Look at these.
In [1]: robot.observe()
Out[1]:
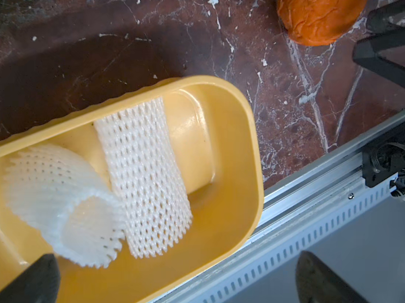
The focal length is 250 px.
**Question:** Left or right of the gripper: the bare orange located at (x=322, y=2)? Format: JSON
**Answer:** {"estimate": "right"}

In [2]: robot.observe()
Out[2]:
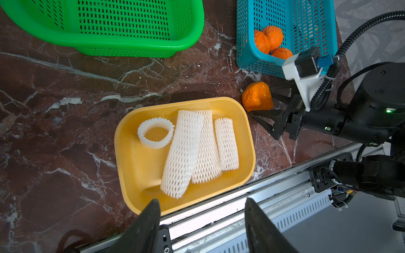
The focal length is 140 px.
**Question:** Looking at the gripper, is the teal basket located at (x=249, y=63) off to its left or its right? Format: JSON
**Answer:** {"estimate": "right"}

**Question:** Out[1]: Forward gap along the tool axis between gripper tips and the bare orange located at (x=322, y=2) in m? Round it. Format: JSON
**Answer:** {"estimate_m": 0.16}

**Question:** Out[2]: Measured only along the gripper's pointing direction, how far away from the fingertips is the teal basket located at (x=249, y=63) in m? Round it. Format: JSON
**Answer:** {"estimate_m": 0.30}

